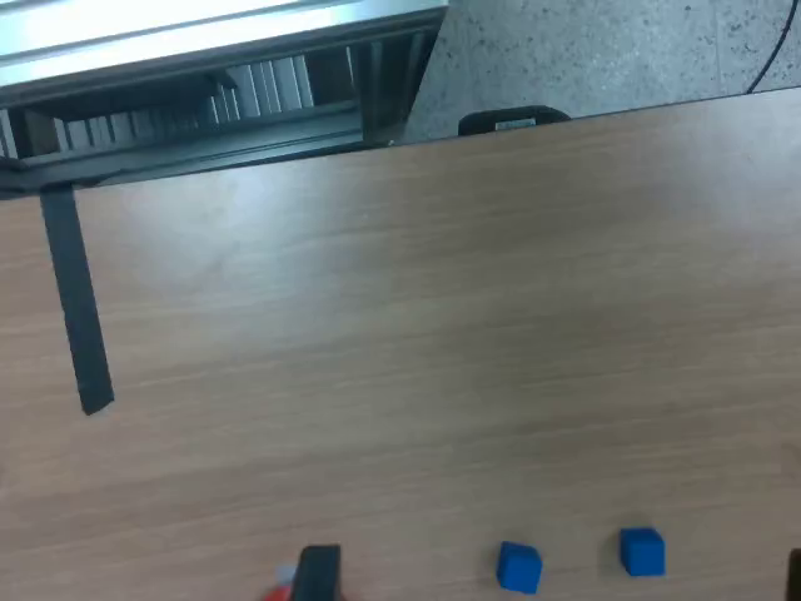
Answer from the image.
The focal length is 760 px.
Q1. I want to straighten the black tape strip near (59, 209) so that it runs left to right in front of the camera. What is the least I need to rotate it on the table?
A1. 81°

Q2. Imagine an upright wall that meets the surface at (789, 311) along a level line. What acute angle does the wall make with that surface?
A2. 90°

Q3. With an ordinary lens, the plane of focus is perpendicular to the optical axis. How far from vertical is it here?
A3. 84°

